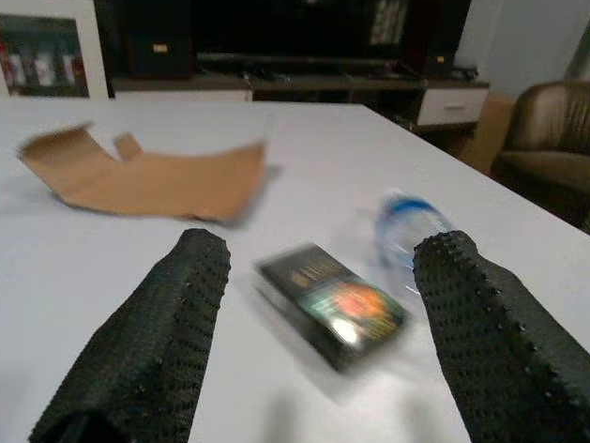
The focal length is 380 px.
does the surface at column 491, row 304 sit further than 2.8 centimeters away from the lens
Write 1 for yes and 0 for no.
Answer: 1
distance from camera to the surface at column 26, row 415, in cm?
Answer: 17 centimeters.
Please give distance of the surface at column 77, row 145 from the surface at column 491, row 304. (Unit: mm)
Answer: 403 millimeters.
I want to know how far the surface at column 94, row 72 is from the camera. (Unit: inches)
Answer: 49 inches.
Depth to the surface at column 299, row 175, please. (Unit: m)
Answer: 0.44 meters.
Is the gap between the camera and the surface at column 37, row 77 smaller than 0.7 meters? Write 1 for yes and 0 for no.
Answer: 0
